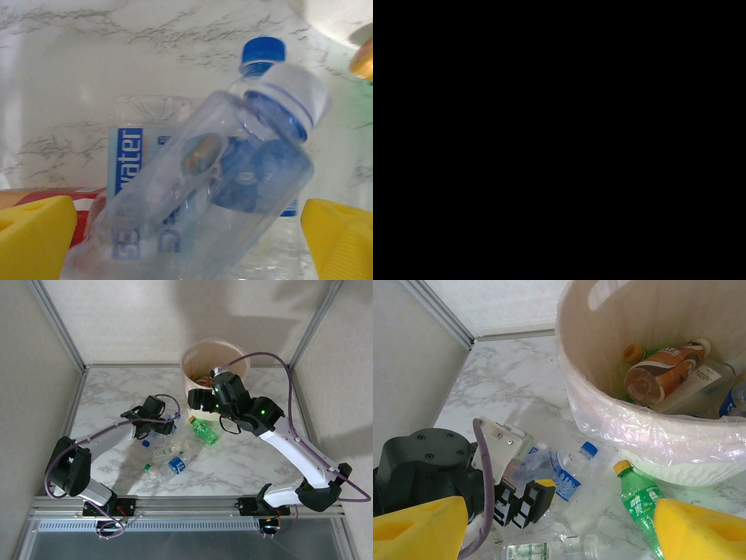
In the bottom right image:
Along the approach direction, how far is the white label at pixel (706, 378) past the fingertips, in centimeters? Tell me briefly.
26.3cm from the fingertips.
Along the approach direction, how far is the thin liner at pixel (653, 437) past the fingertips, in centimeters? Tell me briefly.
6.6cm from the fingertips.
Along the approach direction, how far is the orange-brown bottle at pixel (664, 367) past the fingertips, in centimeters? Tell me briefly.
22.0cm from the fingertips.
For the fingers to point straight at the orange-brown bottle at pixel (664, 367), how much horizontal and vertical travel is needed, in centimeters? Tell me briefly.
Move 12.9cm right and 1.4cm up.
Can you see if the white label at pixel (706, 378) is left of the fingertips? True or false?
false
